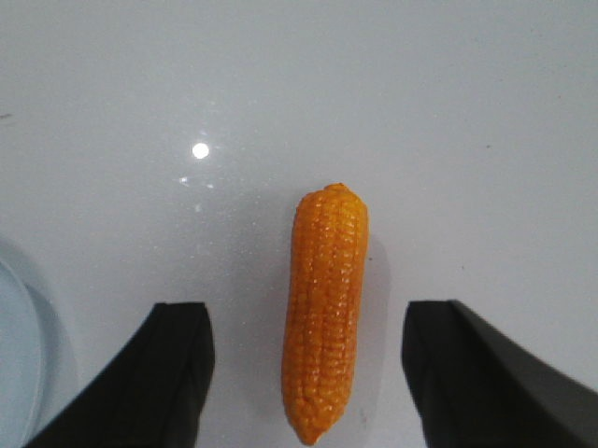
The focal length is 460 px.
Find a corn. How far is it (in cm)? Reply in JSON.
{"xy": [331, 218], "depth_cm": 25.4}
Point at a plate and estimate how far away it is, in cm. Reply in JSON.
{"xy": [21, 359], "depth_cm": 28.5}
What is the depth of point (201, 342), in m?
0.100
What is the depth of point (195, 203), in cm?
31.2
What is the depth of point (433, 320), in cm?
10.1
